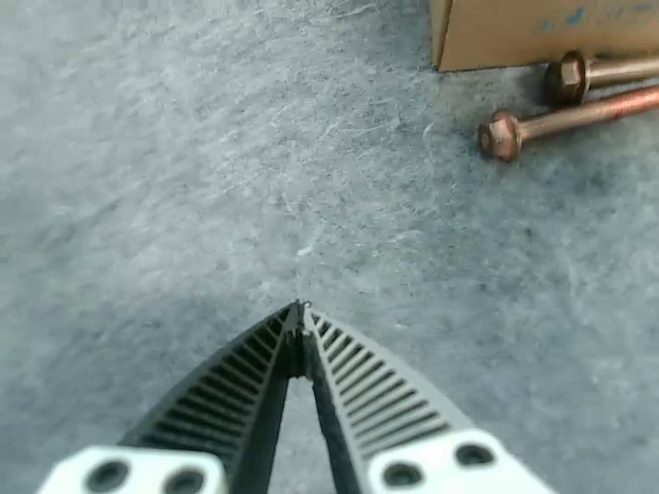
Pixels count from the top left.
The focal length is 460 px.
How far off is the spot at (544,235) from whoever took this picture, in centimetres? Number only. 17.4
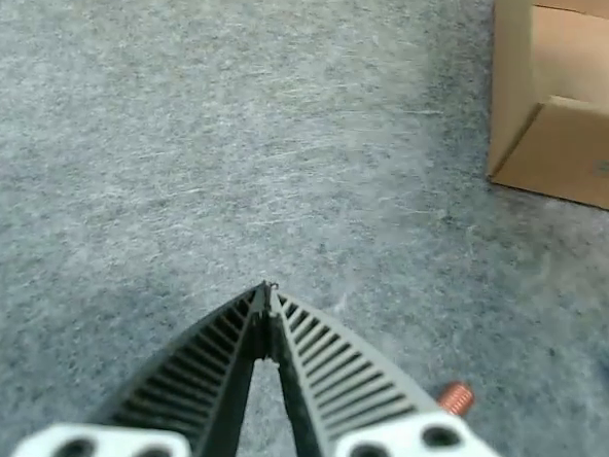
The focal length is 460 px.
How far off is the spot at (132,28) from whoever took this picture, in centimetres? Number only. 25.9
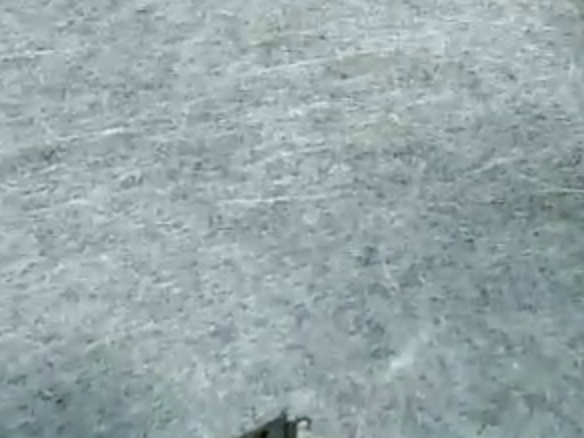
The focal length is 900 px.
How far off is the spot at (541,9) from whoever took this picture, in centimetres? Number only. 22.7
